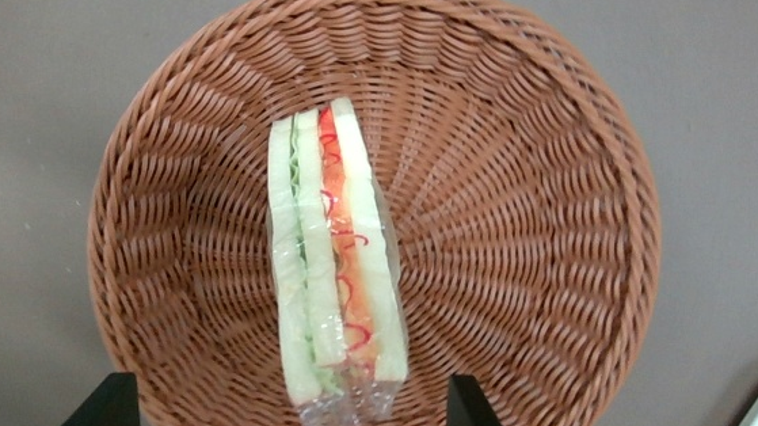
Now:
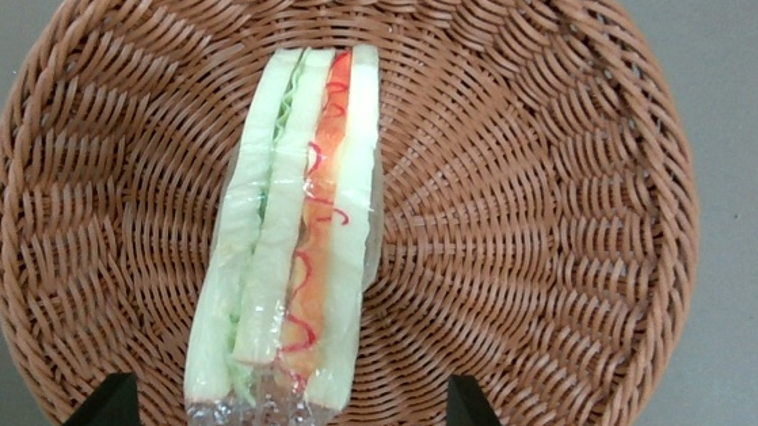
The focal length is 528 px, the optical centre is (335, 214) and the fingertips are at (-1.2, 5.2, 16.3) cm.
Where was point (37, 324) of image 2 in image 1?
[139, 353]
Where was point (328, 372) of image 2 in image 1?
[387, 355]
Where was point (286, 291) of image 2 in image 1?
[339, 307]
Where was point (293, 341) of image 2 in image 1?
[355, 341]
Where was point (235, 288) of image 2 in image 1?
[302, 316]
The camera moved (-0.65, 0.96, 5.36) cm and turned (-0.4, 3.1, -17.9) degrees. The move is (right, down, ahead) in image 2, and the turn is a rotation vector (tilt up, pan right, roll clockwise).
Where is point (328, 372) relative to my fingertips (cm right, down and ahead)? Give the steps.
In image 1: (387, 355)
Lens distortion: small
With the camera's turn undone = (387, 355) rotated by (0.4, -3.1, 17.9) degrees = (314, 356)
Disparity in y = 356 - 372 = -16 px
Pixels from centre = 356 - 214 = 142 px
Depth = (focal length · move down - pixels from centre · move ahead) / disparity = (528 · 0.96 - 142 · 5.36) / (-16) = (506.88 - 761.12) / (-16) = -254.24 / (-16) = 15.9 cm
Right of the camera = (x - centre x) · depth / focal length = (328 - 335) · 15.9 / 528 = -0.2 cm
Down from the camera = (y - centre y) · depth / focal length = (372 - 214) · 15.9 / 528 = 4.8 cm
Offset = (right, down, depth) - fingertips = (-0.2, 4.8, 15.9) - (-1.2, 5.2, 16.3) = (1.0, -0.4, -0.4) cm
Would closing now pinch that exact spot? yes
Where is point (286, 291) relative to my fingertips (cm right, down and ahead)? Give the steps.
In image 1: (339, 307)
Lens distortion: small
With the camera's turn undone = (339, 307) rotated by (0.4, -3.1, 17.9) degrees = (283, 296)
Disparity in y = 296 - 291 = 5 px, too small to triangulate
Depth by eye ≈ 15.8 cm
Right of the camera = (x - centre x) · depth / focal length = (286 - 335) · 15.8 / 528 = -1.5 cm
Down from the camera = (y - centre y) · depth / focal length = (291 - 214) · 15.8 / 528 = 2.3 cm
Offset = (right, down, depth) - fingertips = (-1.5, 2.3, 15.8) - (-1.2, 5.2, 16.3) = (-0.3, -2.9, -0.5) cm
Would closing now pinch that exact spot? no
